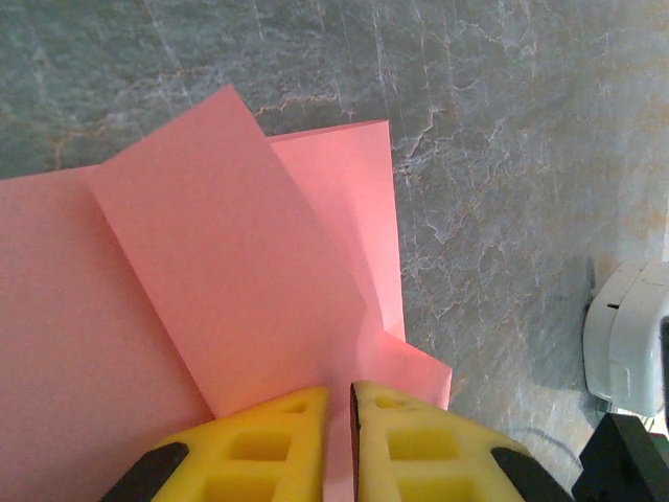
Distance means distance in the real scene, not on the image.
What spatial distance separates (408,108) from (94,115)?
82mm

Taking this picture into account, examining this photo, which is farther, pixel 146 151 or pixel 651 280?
pixel 651 280

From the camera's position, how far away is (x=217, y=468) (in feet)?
0.20

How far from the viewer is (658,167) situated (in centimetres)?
43.9

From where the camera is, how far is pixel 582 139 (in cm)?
23.8

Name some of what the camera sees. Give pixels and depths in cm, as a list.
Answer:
- paper (230, 282): 7.3 cm

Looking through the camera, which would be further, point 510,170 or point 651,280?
point 651,280

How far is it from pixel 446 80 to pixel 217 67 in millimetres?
82

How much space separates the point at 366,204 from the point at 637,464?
0.10 metres

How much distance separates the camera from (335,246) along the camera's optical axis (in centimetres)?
9.6

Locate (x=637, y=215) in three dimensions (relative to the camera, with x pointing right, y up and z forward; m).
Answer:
(0.286, 0.033, 0.378)

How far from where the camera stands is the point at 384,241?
11.1 cm

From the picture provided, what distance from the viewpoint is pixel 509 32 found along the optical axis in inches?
6.21

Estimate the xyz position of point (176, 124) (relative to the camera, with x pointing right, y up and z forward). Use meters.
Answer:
(-0.025, 0.020, 0.065)

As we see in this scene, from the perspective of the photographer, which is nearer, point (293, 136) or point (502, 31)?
point (293, 136)

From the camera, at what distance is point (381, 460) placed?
0.06 metres

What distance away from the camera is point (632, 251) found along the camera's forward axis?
376 mm

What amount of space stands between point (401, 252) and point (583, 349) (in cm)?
22.4
